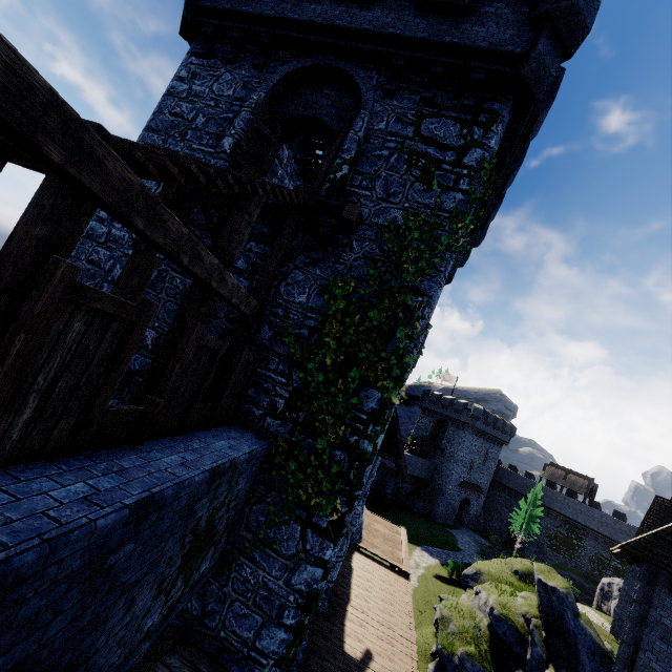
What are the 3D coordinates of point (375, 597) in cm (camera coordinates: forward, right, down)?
(1091, 128, 850)

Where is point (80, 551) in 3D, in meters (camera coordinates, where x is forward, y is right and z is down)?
(2.49, -1.89, 1.60)

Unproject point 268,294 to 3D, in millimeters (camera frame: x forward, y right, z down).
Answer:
(7879, -1588, -973)

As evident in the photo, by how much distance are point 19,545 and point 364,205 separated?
317 inches

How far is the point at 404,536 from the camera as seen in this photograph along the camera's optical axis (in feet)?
56.3

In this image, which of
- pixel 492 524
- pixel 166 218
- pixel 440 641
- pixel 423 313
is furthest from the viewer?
pixel 492 524

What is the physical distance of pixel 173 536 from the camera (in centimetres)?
407

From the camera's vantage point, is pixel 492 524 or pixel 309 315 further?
pixel 492 524

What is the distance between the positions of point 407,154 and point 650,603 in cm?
1786

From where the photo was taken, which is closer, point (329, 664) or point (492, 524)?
point (329, 664)

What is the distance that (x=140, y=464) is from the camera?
375cm

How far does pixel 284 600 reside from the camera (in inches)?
260

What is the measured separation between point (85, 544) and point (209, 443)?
2957 mm

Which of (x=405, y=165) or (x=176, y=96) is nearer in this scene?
(x=405, y=165)

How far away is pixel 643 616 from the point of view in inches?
488

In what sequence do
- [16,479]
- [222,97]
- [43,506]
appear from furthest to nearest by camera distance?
1. [222,97]
2. [16,479]
3. [43,506]

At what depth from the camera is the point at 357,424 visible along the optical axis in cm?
709

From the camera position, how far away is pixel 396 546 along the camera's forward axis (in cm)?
1543

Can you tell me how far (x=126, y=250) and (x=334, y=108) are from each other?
23.1 feet

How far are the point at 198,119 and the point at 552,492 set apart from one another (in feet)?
202

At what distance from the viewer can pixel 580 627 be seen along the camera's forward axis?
1358 centimetres

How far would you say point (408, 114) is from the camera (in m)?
8.55

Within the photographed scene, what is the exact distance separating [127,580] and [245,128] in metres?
10.00
